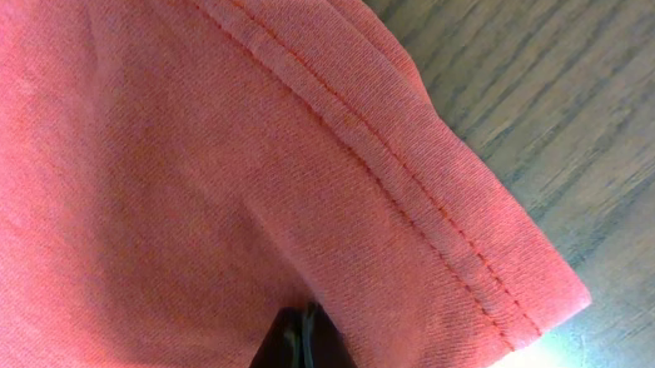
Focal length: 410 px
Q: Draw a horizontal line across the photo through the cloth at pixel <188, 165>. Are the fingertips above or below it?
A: Below.
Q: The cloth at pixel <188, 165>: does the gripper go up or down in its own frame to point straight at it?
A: Up.
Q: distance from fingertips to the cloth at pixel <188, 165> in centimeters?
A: Approximately 4.8 cm.
